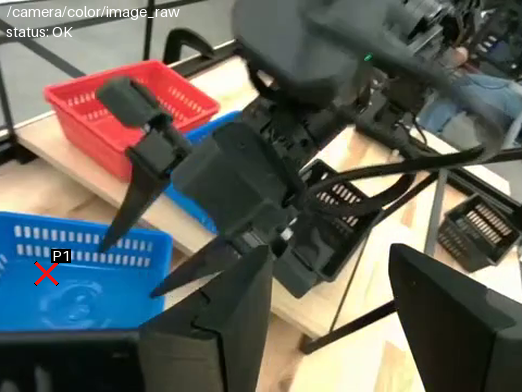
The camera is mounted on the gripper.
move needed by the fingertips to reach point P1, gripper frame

0.255 meters left, then 0.128 meters down, then 0.196 meters forward.

